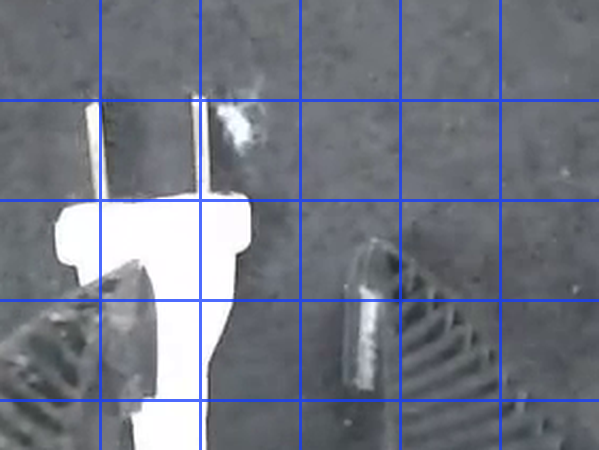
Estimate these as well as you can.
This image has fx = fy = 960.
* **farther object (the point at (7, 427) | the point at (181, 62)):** The point at (181, 62).
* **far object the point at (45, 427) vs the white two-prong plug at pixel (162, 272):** The white two-prong plug at pixel (162, 272).
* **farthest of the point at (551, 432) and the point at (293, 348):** The point at (293, 348).
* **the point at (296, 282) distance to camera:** 12.9 centimetres.
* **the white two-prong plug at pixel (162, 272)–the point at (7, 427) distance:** 3.0 centimetres.
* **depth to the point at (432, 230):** 13.0 centimetres.
